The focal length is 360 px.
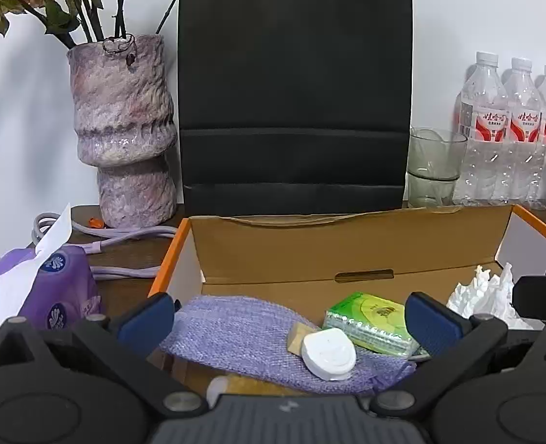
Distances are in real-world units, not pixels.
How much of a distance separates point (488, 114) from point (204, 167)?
376 mm

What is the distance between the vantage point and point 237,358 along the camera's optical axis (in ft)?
0.561

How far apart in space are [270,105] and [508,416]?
0.370 meters

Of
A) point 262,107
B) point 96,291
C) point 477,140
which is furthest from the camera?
point 477,140

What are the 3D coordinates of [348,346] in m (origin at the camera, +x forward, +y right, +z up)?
(0.181, 0.039, -0.066)

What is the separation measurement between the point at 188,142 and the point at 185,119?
0.087 ft

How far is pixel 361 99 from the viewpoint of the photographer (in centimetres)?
36.3

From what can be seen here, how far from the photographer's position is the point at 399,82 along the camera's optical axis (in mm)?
347

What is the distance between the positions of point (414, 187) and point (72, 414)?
48.6 centimetres

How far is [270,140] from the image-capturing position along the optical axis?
39.4cm

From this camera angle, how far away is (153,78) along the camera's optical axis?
391mm

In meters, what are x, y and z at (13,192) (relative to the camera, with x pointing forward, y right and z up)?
(0.574, -0.504, 0.052)

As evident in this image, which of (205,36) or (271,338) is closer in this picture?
(271,338)

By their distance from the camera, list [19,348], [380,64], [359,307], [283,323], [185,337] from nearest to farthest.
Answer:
[19,348] < [185,337] < [283,323] < [359,307] < [380,64]

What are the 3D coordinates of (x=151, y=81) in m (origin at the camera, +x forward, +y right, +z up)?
(0.388, -0.144, 0.163)

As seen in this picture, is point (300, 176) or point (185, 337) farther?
point (300, 176)

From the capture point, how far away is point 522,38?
0.404 m

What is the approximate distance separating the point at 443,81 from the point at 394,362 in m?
0.426

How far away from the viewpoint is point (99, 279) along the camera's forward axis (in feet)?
1.164

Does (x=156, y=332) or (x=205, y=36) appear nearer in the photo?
(x=156, y=332)

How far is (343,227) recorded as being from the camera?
32.4cm

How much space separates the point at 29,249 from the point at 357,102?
1.186 ft

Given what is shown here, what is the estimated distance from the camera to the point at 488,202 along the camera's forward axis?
0.477 metres
